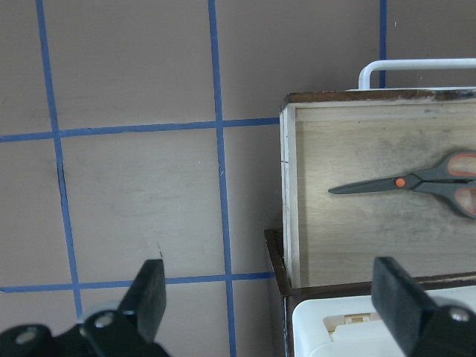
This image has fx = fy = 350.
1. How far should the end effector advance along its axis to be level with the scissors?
0.247 metres
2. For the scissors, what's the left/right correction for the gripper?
0.222 metres to the right
